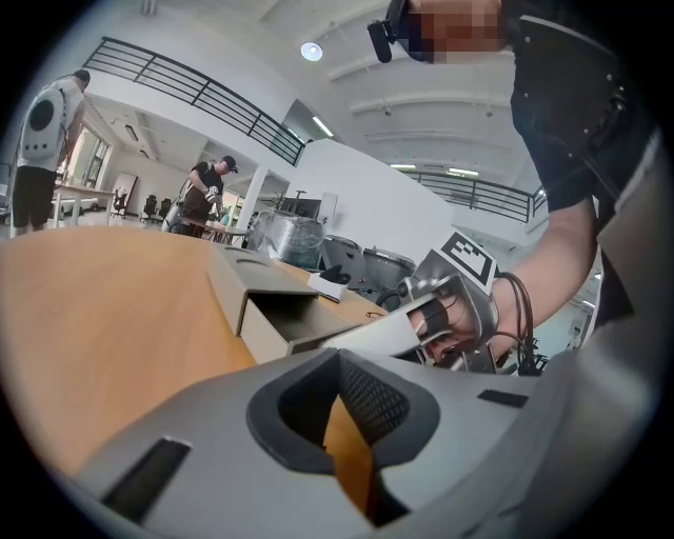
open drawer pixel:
(268, 322)
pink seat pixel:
Not in the image
